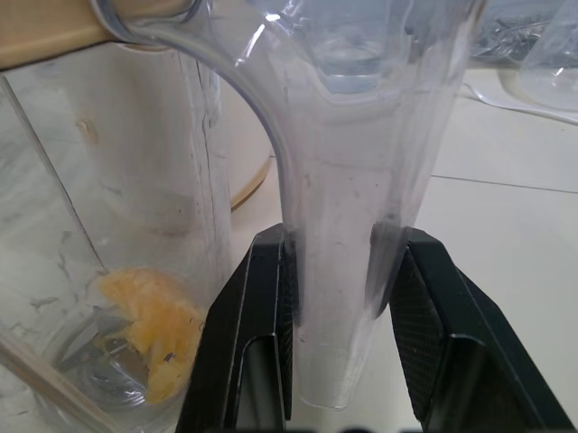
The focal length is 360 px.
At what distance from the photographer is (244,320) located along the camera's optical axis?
6.2cm

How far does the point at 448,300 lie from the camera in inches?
2.50

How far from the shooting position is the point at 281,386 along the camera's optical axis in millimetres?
64

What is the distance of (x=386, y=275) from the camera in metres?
0.076

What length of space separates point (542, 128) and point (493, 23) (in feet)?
0.633

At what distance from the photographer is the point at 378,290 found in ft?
0.255

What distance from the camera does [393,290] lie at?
0.264ft

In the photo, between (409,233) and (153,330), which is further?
(153,330)

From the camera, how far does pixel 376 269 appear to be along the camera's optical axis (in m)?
0.075

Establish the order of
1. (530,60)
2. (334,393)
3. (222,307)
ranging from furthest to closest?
(530,60) → (334,393) → (222,307)

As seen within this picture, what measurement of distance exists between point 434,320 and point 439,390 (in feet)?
0.043

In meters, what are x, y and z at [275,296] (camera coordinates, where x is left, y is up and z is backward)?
(0.002, -0.014, -0.065)

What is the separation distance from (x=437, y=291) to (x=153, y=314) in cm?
9.5

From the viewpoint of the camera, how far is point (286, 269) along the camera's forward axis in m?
0.075

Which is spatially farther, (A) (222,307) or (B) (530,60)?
(B) (530,60)

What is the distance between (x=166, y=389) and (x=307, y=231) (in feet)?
0.258

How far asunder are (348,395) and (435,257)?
62 millimetres

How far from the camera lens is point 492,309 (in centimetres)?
6.4

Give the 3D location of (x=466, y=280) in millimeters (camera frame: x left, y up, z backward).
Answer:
(-35, -12, -68)

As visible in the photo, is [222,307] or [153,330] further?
[153,330]

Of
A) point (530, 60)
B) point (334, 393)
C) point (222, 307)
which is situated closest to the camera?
point (222, 307)

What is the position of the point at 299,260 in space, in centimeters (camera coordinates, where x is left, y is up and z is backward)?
(-0.3, -0.9, -7.7)
